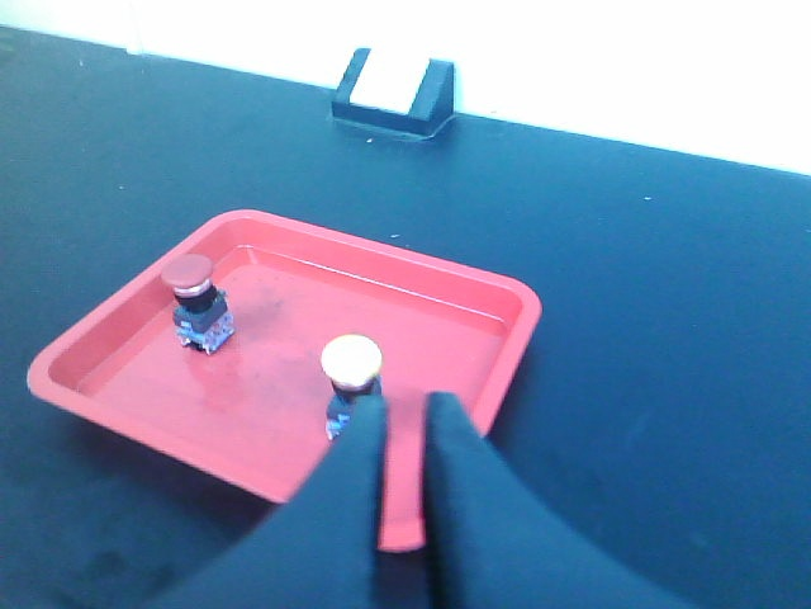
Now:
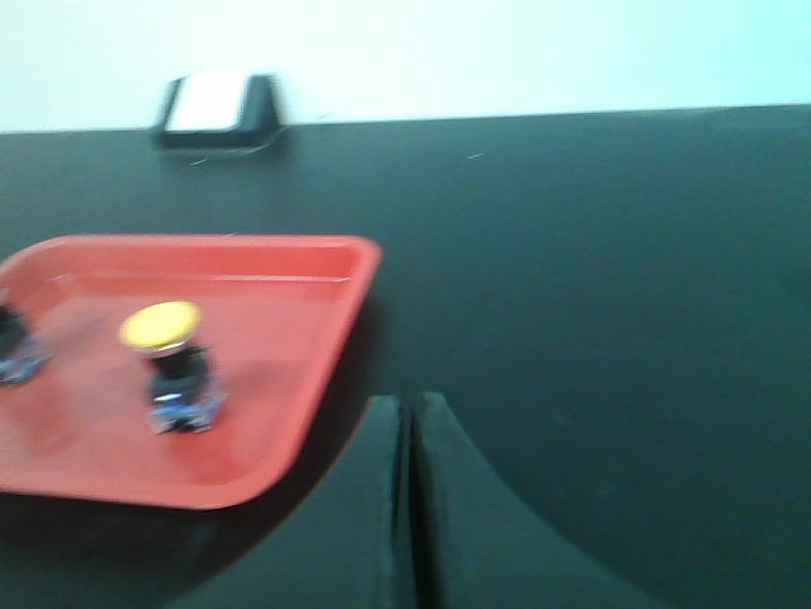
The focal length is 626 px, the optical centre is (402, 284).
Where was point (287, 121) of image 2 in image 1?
[456, 109]
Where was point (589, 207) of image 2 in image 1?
[758, 293]
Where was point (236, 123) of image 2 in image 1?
[410, 108]
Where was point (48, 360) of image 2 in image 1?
[234, 335]
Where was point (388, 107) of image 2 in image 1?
[562, 117]
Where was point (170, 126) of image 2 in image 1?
[351, 97]
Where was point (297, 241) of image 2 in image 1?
[464, 271]
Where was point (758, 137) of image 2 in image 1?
out of view
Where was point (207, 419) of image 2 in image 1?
hidden
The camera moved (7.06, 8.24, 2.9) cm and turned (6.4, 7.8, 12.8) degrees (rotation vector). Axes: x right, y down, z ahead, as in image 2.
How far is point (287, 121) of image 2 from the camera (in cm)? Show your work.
Same point in image 1: (456, 109)
Lens distortion: small
Corrected for the turn = (456, 109) rotated by (-6.4, -7.8, -12.8) degrees = (339, 184)
Parallax in y = 184 - 121 = 63 px
Pixels from centre = 184 - 284 = -100 px
Depth = (focal length * move down - pixels from centre * move ahead) / parallax = (626 * 8.24 - (-100) * 2.9) / 63 = (5158.24 - (-290)) / 63 = 5448.24 / 63 = 86.5 cm
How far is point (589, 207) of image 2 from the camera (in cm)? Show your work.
Same point in image 1: (758, 293)
Lens distortion: small
Corrected for the turn = (758, 293) rotated by (-6.4, -7.8, -12.8) degrees = (655, 295)
Parallax in y = 295 - 207 = 88 px
Pixels from centre = 295 - 284 = 11 px
Depth = (focal length * move down - pixels from centre * move ahead) / parallax = (626 * 8.24 - 11 * 2.9) / 88 = (5158.24 - 31.9) / 88 = 5126.34 / 88 = 58.3 cm
